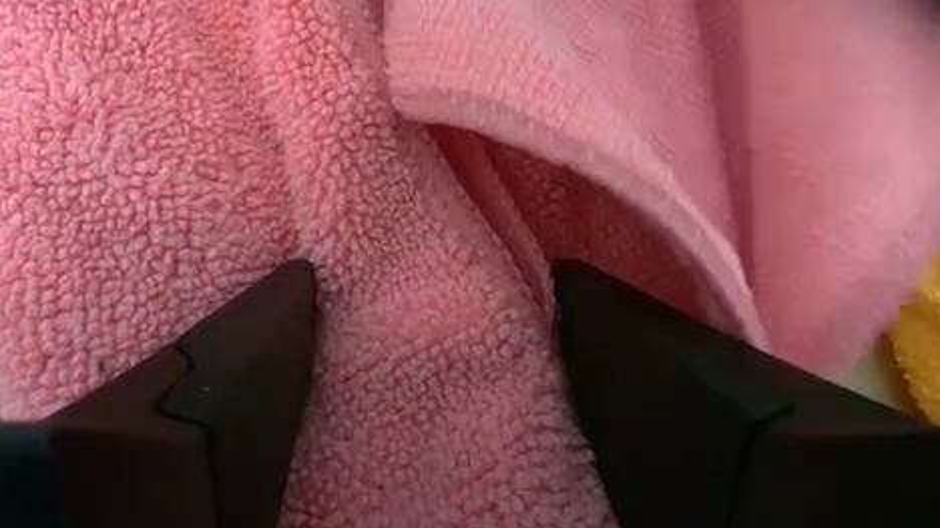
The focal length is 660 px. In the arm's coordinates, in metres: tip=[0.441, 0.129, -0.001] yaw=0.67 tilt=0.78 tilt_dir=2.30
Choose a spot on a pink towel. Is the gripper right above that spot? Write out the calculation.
Pink towel: pixel (426, 290)
Spot straight below the gripper: (443, 283)
Error right in the picture ≈ -0.003 m
Error up in the picture ≈ -0.004 m
Picture right, in the arm's axes = (cos(yaw), sin(yaw)) = (cos(0.67), sin(0.67)) = (0.784, 0.621)
Picture up, in the arm's axes = (-sin(yaw), cos(yaw)) = (-0.621, 0.784)
Move = error right · picture right + error up · picture up = -0.003 · (0.784, 0.621) + (-0.004) · (-0.621, 0.784) = (0.000, -0.005) m
New position = tip + move = (0.441, 0.129) + (0.000, -0.005) = (0.441, 0.124) m
Length of the move = √(0.000² + (-0.005)²) = 0.005 m
Lined up (within 0.02 m)? 0.005 < 0.02, so yes
